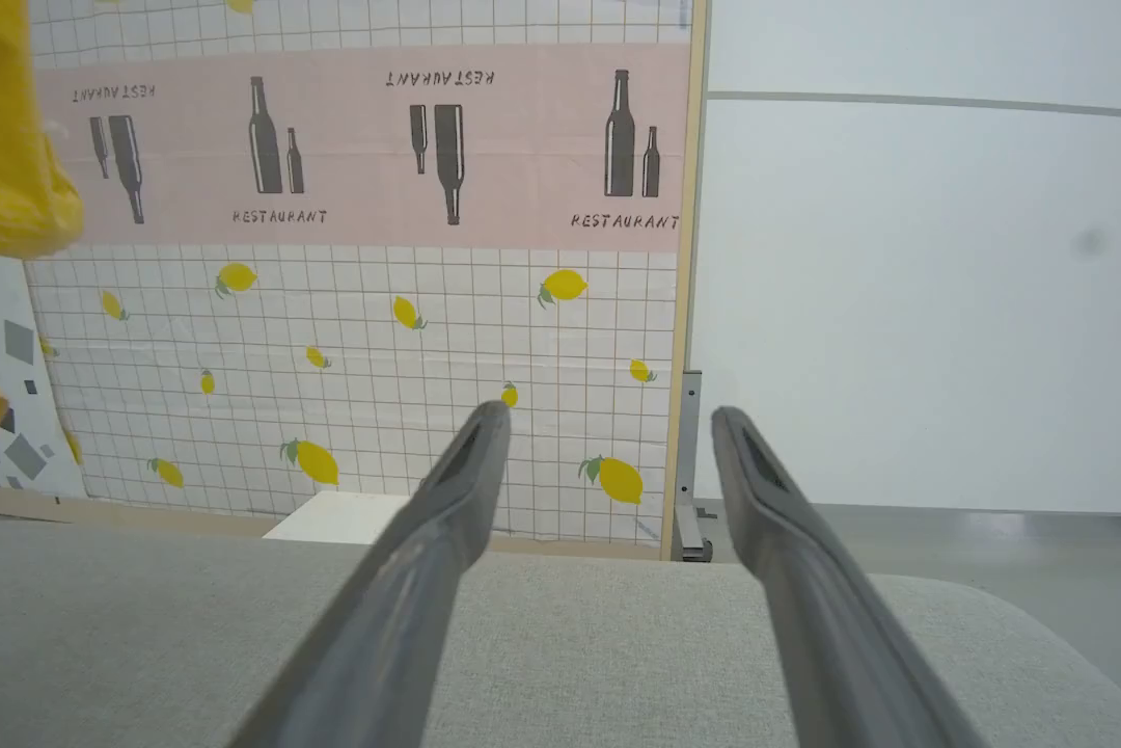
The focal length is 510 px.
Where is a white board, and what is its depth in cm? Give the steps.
Location: (973, 325)
Edges: (966, 507), (983, 109)
Apparent size = √((983 - 966)² + (507 - 109)²) = 398 px
Real size ≈ 77.7 cm
Distance = focal length × real size / apparent size = 510 × 77.7 / 398 = 99.6 cm
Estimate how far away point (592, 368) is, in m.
0.872
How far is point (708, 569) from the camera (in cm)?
44.5
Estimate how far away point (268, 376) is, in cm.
93.2
